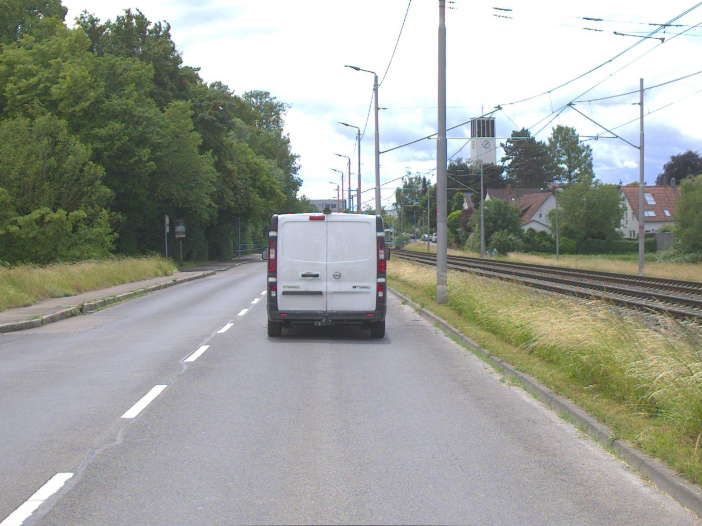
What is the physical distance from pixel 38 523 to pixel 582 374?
28.6 ft

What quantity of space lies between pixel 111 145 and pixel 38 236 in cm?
799

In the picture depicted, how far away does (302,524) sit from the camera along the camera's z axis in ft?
27.1

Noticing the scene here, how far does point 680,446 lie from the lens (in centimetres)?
1041

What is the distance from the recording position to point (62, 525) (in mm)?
8057

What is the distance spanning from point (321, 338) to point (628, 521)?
15.0 metres

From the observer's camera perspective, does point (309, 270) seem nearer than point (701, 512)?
No

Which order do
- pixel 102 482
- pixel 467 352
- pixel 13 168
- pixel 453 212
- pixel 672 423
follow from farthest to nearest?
pixel 13 168, pixel 453 212, pixel 467 352, pixel 672 423, pixel 102 482

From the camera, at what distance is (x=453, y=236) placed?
32.0m

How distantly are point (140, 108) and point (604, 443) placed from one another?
230 feet

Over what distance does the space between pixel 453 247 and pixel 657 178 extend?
117 ft

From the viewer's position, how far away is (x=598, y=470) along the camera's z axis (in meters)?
10.2

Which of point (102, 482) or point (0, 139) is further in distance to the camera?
point (0, 139)

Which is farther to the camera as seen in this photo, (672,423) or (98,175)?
(98,175)

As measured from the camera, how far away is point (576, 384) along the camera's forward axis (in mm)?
15240

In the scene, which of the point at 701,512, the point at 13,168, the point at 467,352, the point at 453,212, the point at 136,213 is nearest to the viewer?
the point at 701,512

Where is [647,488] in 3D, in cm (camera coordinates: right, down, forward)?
(188, 143, 958)

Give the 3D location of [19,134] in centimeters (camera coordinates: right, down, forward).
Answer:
(-1635, -629, 7404)

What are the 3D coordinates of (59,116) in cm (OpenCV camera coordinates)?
(-1432, -715, 7358)

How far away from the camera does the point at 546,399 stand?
48.3 feet

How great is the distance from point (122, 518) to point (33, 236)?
64844mm

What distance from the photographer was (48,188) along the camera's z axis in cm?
7353

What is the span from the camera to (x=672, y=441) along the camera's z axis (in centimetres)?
1082
